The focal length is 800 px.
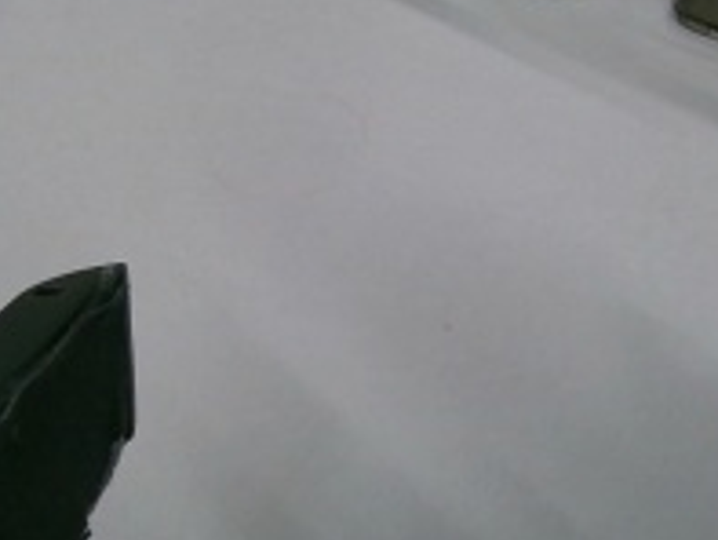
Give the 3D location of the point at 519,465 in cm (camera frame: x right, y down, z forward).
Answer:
(2.6, 3.2, 13.1)

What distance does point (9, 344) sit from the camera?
0.073 meters

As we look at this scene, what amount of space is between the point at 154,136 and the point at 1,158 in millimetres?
40

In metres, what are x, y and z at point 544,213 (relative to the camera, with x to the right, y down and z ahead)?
(0.039, -0.012, 0.166)

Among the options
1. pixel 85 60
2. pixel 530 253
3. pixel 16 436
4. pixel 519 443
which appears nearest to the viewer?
pixel 16 436

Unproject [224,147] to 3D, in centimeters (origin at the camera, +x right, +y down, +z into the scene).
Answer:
(-3.3, -3.0, 19.1)

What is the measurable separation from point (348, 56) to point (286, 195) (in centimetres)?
5.3

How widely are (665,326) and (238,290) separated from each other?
0.270 ft

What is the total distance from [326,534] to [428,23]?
0.470ft

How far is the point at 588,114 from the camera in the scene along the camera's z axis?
0.184 metres

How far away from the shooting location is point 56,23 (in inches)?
9.40

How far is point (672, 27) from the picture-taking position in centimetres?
20.3

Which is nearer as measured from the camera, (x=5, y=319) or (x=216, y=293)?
(x=5, y=319)

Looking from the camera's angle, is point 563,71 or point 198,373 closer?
point 198,373

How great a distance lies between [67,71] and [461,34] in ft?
0.361

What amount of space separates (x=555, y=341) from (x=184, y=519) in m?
0.072

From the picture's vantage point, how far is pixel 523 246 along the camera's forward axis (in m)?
0.161

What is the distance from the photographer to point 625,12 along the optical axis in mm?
210

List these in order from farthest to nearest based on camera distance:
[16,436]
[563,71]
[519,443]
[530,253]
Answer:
[563,71], [530,253], [519,443], [16,436]

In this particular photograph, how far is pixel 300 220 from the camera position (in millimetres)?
172

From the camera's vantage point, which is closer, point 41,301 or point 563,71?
point 41,301

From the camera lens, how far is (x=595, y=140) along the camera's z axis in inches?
7.03

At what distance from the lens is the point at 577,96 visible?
0.189 meters
